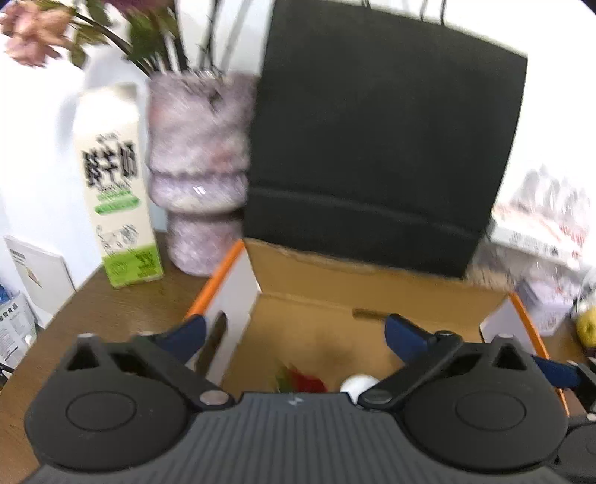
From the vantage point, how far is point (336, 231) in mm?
278

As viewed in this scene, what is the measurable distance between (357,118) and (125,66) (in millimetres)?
369

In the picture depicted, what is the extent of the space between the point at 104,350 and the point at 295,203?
0.22 m

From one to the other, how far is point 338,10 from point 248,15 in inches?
6.10

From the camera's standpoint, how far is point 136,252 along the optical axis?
28.9cm

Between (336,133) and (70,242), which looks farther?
(70,242)

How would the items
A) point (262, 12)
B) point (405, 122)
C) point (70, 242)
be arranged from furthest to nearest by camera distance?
point (70, 242) > point (262, 12) > point (405, 122)

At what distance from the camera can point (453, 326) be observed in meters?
0.30

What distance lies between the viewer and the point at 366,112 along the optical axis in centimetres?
21.8

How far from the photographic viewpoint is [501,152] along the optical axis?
7.87 inches

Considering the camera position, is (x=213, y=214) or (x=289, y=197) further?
(x=213, y=214)

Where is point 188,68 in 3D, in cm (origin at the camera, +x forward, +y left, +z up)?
(21.6, 10.6, 17.6)

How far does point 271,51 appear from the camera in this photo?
7.94 inches

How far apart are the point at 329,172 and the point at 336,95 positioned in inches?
2.84

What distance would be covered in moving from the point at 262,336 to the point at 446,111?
27.8 cm

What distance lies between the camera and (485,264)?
28.2cm

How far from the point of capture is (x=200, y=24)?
26.9 cm

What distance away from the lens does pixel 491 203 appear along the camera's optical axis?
227mm

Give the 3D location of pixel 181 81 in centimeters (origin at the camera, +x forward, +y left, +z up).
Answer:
(20.3, 10.4, 15.0)

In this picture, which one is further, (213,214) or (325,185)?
(213,214)

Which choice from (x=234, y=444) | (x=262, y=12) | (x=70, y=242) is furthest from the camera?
(x=70, y=242)

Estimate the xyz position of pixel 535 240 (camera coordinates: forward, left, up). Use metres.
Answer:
(0.218, -0.259, 0.008)

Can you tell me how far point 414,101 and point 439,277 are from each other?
0.18 m
